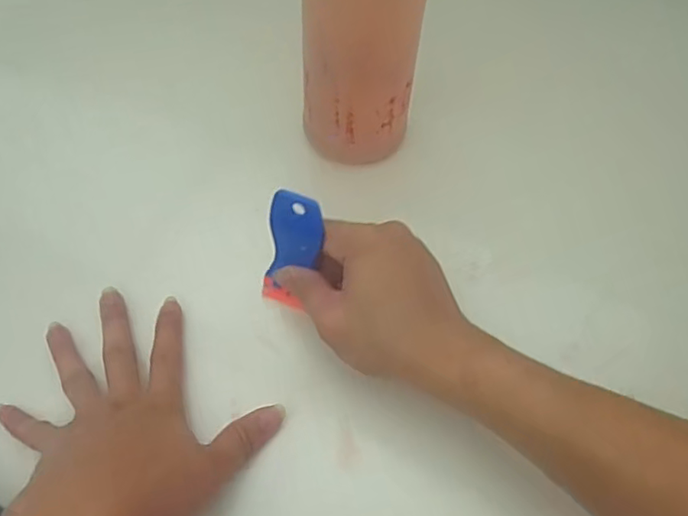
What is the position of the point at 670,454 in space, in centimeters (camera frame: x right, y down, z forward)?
(14.8, 8.9, 27.6)

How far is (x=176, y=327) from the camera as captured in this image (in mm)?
397

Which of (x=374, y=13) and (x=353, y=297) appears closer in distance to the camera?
(x=353, y=297)

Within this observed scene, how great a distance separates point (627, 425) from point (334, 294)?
0.168m

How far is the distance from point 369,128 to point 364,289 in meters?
0.167

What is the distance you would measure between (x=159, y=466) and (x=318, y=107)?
282 millimetres

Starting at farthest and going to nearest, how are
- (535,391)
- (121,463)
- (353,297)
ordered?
(353,297)
(535,391)
(121,463)

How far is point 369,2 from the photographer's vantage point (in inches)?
15.41

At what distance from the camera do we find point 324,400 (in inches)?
14.79

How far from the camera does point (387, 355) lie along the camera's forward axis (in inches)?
13.19

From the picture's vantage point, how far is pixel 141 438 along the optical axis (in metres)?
0.305

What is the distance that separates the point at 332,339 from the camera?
1.167ft

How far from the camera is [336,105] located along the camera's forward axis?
44.6 centimetres

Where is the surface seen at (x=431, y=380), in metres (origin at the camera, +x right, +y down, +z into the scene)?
(0.047, 0.067, 0.326)

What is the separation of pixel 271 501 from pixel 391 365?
0.362 ft

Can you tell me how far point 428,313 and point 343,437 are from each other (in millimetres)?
98

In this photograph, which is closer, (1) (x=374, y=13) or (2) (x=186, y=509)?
(2) (x=186, y=509)

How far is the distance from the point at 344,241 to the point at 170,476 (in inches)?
6.35

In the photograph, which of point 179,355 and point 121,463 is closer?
point 121,463

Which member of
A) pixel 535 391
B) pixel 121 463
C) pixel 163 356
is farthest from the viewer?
pixel 163 356

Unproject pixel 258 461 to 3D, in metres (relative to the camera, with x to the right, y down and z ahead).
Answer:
(-0.052, 0.124, 0.354)

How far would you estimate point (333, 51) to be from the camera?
41.6 cm

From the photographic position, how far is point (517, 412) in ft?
0.997
